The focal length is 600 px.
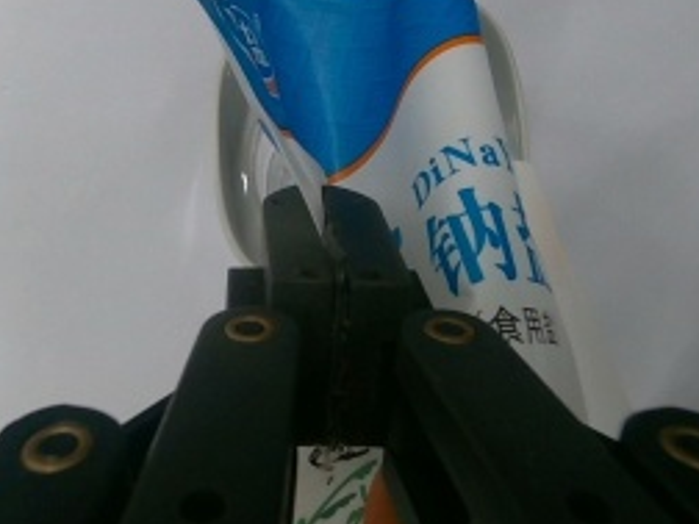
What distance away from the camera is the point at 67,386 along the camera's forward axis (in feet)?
0.78

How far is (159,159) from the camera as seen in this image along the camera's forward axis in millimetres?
246

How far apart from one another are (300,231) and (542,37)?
0.20 m

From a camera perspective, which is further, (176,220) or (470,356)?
(176,220)

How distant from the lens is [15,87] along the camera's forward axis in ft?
0.81

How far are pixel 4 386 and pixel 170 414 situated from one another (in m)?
0.22

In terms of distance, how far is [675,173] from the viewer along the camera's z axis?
0.825 feet

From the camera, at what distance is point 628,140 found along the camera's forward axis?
0.828ft

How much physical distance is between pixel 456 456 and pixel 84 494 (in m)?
0.04

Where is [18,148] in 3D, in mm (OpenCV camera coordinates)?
(-144, -50, 245)

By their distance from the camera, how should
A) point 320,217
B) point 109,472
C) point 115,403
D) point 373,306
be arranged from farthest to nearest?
point 115,403
point 320,217
point 373,306
point 109,472

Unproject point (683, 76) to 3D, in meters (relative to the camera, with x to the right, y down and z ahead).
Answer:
(0.132, -0.074, 0.255)

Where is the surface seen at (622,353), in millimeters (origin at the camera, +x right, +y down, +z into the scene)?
(103, 35, 244)

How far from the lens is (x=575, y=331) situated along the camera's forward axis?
24.5 centimetres

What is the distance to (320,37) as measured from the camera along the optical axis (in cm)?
13.2

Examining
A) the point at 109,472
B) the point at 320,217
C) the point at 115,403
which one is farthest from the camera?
the point at 115,403

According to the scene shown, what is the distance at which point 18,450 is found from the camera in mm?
58

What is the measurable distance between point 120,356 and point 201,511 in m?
0.20

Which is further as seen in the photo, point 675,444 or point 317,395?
point 317,395

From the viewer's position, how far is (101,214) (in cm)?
24.4

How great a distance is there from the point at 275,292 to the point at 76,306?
0.19 m

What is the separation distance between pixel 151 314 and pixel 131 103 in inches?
3.57
